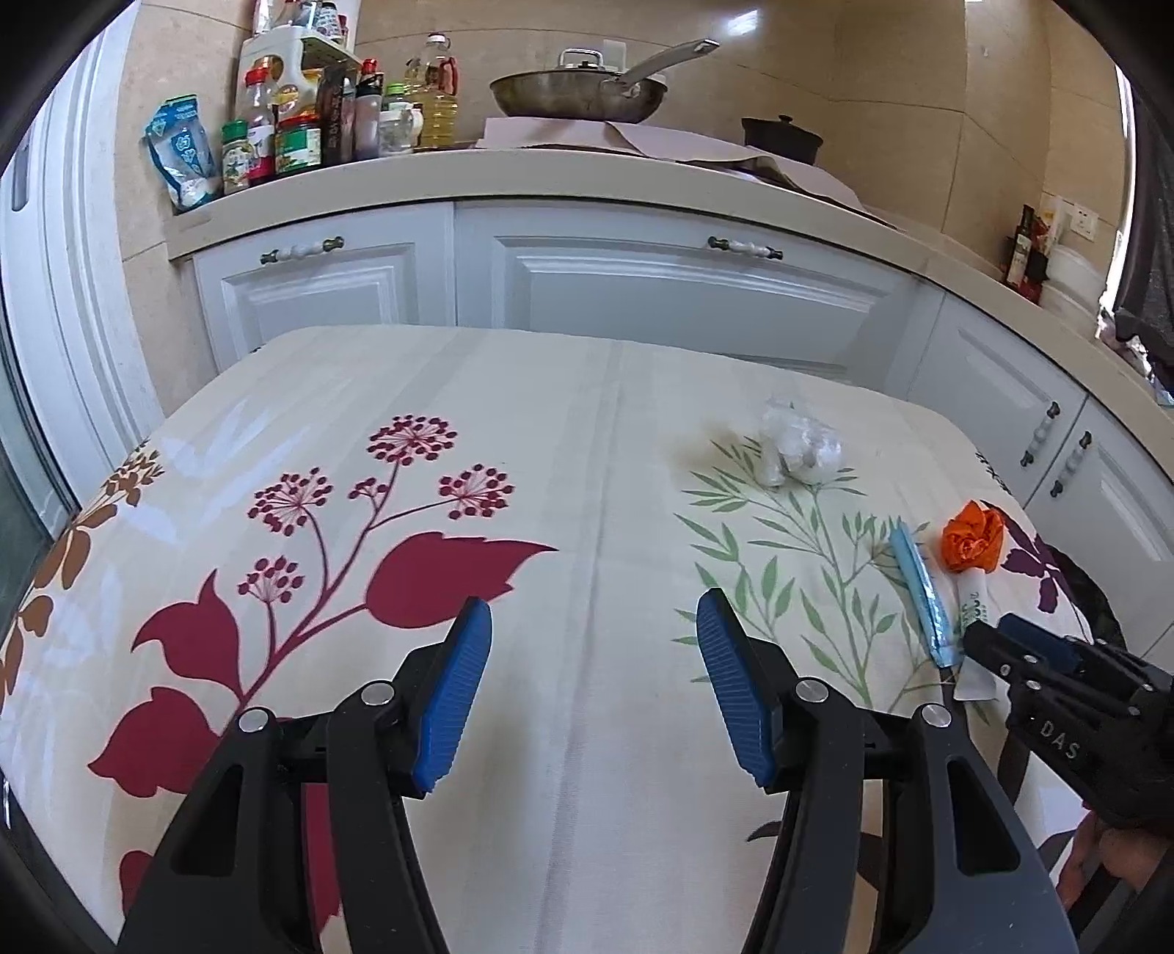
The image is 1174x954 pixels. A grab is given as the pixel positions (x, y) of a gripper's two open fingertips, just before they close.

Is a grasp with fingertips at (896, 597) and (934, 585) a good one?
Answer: Yes

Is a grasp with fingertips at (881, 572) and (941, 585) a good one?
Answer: Yes

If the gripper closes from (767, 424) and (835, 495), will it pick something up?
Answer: Yes

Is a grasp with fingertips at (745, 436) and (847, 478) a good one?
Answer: Yes

